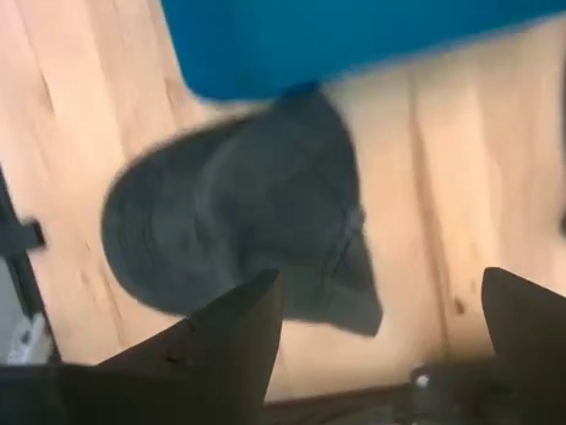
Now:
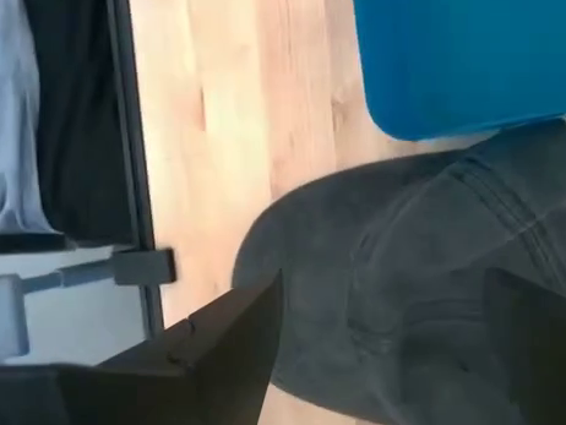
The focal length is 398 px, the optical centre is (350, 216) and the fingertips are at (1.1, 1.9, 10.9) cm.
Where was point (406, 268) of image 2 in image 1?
[233, 191]
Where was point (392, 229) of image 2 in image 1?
[221, 165]
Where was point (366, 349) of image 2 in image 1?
[213, 253]
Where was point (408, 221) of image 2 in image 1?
[231, 157]
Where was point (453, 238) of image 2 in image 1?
[263, 164]
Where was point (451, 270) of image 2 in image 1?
[267, 189]
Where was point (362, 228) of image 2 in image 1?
[197, 174]
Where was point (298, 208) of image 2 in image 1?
[149, 163]
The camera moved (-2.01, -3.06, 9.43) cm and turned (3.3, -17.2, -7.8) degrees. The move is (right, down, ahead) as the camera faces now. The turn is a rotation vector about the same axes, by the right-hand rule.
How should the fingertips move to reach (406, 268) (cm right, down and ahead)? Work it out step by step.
In image 1: (233, 191)
Lens distortion: small
With the camera's turn undone = (233, 191) rotated by (-3.3, 17.2, 7.8) degrees = (358, 208)
Disparity in y = 208 - 268 = -60 px
Pixels from centre = 208 - 216 = -8 px
Depth = (focal length × move down - pixels from centre × move ahead) / disparity = (398 × (-3.06) - (-8) × 9.43) / (-60) = (-1217.88 - (-75.44)) / (-60) = -1142.44 / (-60) = 19.0 cm
Right of the camera = (x - centre x) × depth / focal length = (406 - 350) × 19.0 / 398 = 2.7 cm
Down from the camera = (y - centre y) × depth / focal length = (268 - 216) × 19.0 / 398 = 2.5 cm
From the fingertips = (right, down, depth) - fingertips = (2.7, 2.5, 19.0) - (1.1, 1.9, 10.9) = (1.6, 0.6, 8.1) cm
Between the fingers? no
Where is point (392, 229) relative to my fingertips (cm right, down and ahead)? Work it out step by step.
In image 1: (221, 165)
Lens distortion: small
With the camera's turn undone = (221, 165) rotated by (-3.3, 17.2, 7.8) degrees = (351, 182)
Disparity in y = 182 - 229 = -47 px
Pixels from centre = 182 - 216 = -34 px
Depth = (focal length × move down - pixels from centre × move ahead) / disparity = (398 × (-3.06) - (-34) × 9.43) / (-47) = (-1217.88 - (-320.62)) / (-47) = -897.26 / (-47) = 19.1 cm
Right of the camera = (x - centre x) × depth / focal length = (392 - 350) × 19.1 / 398 = 2.0 cm
Down from the camera = (y - centre y) × depth / focal length = (229 - 216) × 19.1 / 398 = 0.6 cm
From the fingertips = (right, down, depth) - fingertips = (2.0, 0.6, 19.1) - (1.1, 1.9, 10.9) = (0.9, -1.3, 8.2) cm
Between the fingers? no
